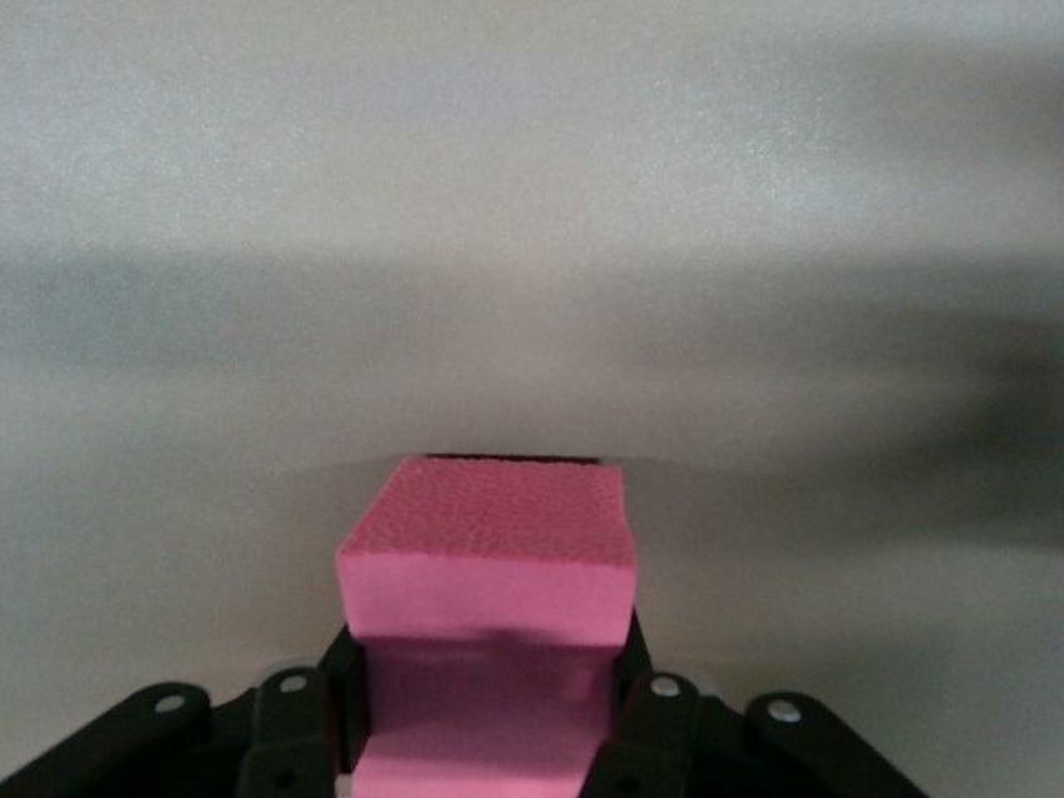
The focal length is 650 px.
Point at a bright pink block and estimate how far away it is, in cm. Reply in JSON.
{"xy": [489, 569], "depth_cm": 12.2}
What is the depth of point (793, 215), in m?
0.171
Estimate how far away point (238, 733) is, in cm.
10.7
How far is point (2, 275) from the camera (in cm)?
17.0
